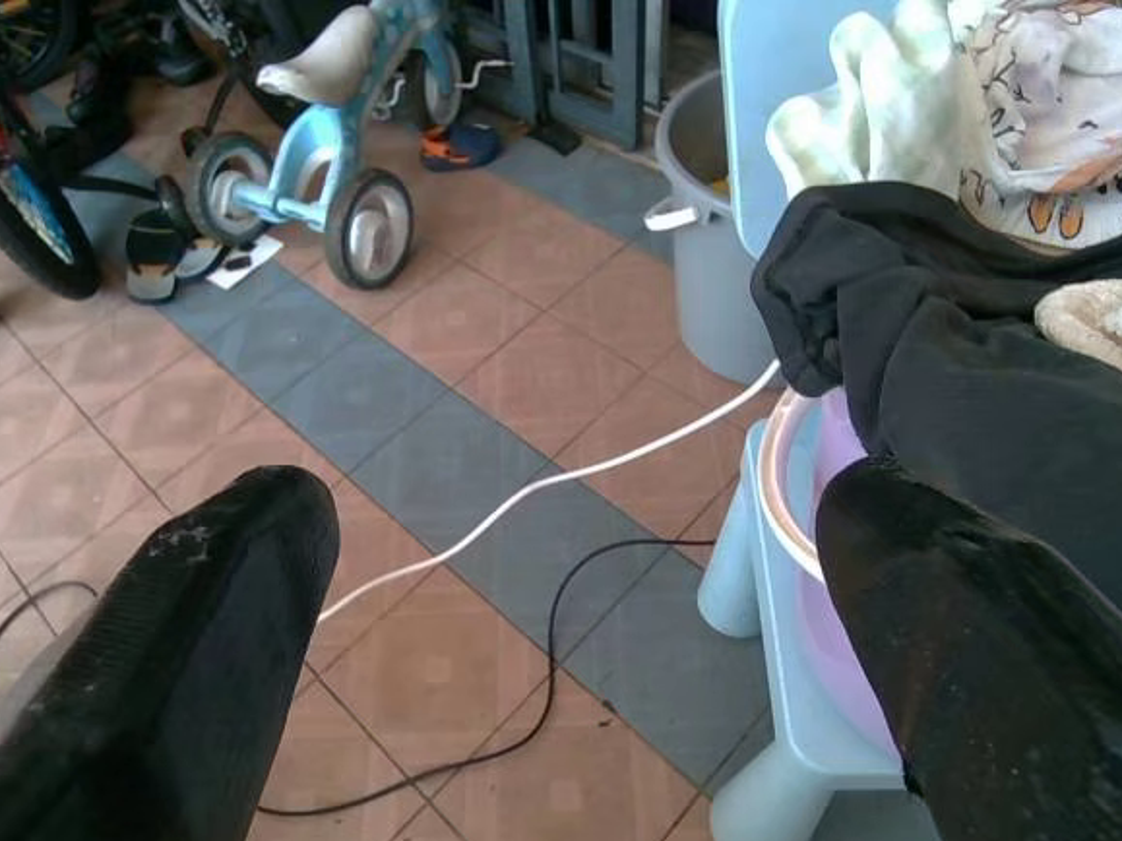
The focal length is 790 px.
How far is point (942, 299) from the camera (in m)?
0.259
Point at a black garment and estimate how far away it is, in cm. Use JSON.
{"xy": [890, 299], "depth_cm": 26.1}
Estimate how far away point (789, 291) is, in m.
0.287
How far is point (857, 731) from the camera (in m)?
0.505
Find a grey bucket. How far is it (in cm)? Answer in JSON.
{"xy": [717, 318], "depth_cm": 96.8}
